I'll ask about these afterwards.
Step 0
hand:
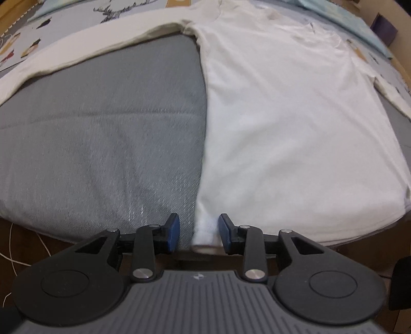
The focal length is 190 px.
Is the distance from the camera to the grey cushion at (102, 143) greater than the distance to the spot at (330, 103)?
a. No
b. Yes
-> a.
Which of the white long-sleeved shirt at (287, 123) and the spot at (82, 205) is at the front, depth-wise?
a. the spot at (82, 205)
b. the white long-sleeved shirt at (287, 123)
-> a.
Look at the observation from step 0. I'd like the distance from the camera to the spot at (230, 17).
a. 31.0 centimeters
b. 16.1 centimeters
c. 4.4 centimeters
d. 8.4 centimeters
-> a.
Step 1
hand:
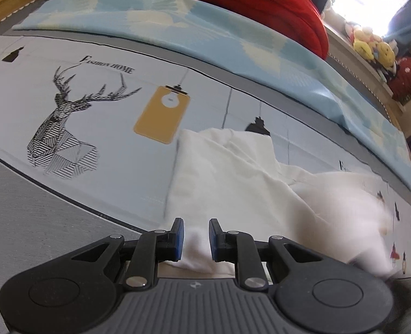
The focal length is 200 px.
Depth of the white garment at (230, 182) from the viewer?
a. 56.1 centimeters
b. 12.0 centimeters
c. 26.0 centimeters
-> c.
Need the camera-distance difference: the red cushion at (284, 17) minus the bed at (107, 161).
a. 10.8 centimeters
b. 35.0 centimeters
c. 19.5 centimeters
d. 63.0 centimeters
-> c.
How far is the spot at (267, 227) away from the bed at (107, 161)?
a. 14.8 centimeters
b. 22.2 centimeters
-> b.
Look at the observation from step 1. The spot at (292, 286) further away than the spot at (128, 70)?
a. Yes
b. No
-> b.
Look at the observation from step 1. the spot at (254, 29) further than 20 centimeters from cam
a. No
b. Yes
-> b.
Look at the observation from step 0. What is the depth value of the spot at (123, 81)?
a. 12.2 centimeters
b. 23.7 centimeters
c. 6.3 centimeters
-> b.
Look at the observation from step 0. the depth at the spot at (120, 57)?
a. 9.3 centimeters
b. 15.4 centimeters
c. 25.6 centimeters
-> c.
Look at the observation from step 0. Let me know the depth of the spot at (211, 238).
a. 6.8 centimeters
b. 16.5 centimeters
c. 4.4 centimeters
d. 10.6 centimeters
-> b.
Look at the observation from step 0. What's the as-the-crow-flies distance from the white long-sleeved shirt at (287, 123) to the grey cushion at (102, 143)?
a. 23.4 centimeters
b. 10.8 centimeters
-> a.
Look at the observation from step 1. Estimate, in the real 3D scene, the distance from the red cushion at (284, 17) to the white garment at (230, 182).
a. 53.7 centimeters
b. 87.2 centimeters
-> a.
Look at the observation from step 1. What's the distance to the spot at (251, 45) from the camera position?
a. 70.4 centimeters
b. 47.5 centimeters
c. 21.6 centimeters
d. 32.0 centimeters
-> b.
